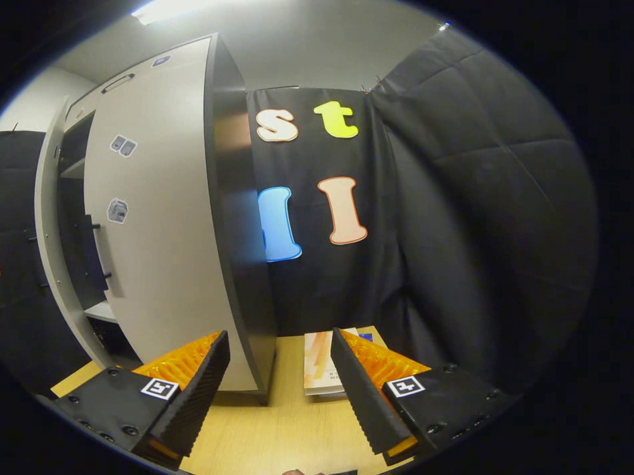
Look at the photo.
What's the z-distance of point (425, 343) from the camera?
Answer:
28.9 inches
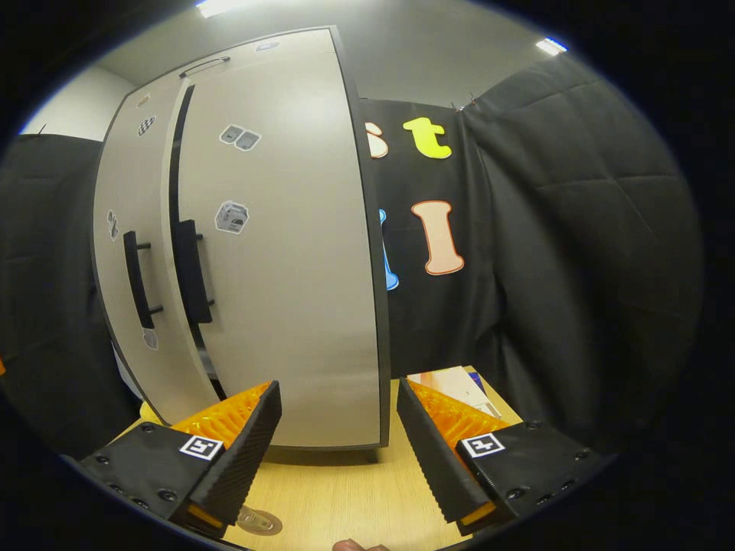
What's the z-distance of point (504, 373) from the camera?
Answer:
33.9 inches
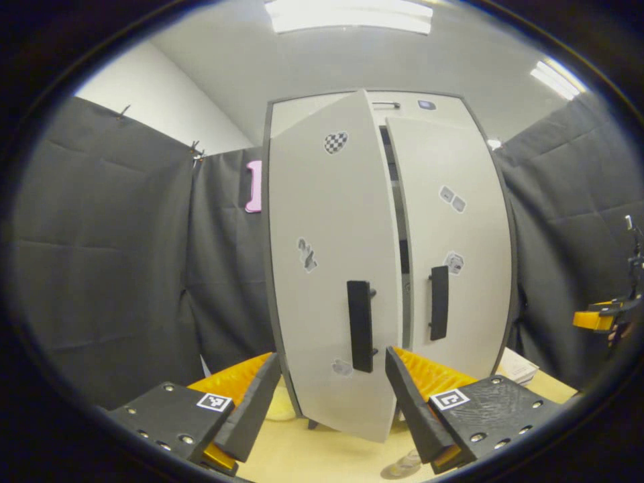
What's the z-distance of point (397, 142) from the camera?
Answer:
14.9 inches
